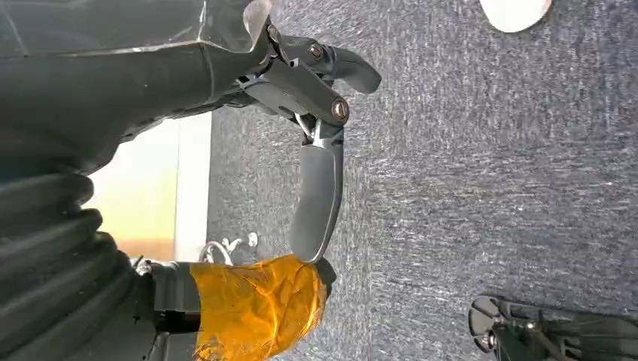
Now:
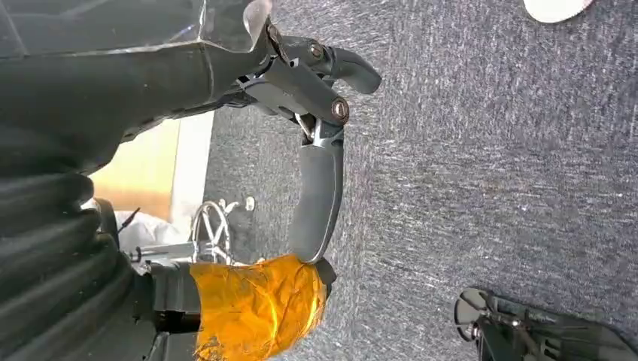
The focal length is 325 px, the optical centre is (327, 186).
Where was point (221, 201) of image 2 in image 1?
[224, 241]
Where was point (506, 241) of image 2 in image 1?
[509, 243]
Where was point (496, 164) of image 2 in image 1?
[486, 169]
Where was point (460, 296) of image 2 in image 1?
[471, 306]
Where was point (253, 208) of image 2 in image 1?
[256, 243]
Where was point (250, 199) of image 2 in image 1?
[253, 235]
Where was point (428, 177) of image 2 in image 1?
[423, 190]
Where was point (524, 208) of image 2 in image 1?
[520, 208]
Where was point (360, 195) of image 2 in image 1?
[359, 217]
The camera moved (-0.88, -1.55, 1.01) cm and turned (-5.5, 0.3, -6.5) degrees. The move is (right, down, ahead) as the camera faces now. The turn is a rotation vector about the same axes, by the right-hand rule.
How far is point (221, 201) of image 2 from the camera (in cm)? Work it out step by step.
Match in image 1: (224, 241)
Lens distortion: small
Without the rotation = (224, 241) rotated by (5.5, -0.3, 6.5) degrees = (219, 198)
Disparity in y = 198 - 201 = -3 px, too small to triangulate
Depth by eye ~ 125.3 cm
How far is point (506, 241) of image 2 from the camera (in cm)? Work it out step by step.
Match in image 1: (509, 243)
Lens distortion: small
Without the rotation = (509, 243) rotated by (5.5, -0.3, 6.5) degrees = (498, 231)
Disparity in y = 231 - 241 = -10 px
Pixels from centre = 231 - 186 = 45 px
Depth = (focal length * move down - pixels from centre * move ahead) / disparity = (325 * (-1.55) - 45 * 1.01) / (-10) = (-503.75 - 45.45) / (-10) = -549.2 / (-10) = 54.9 cm
